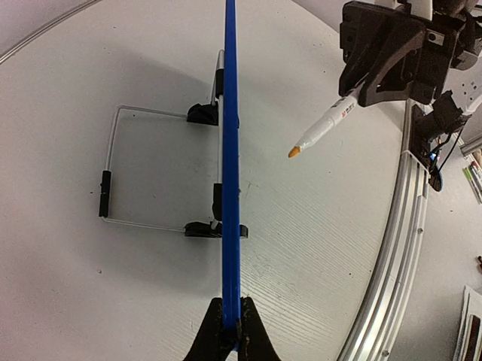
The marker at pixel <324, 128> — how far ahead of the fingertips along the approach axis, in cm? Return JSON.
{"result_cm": 7.2}
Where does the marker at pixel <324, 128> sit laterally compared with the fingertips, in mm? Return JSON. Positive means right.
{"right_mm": 49}
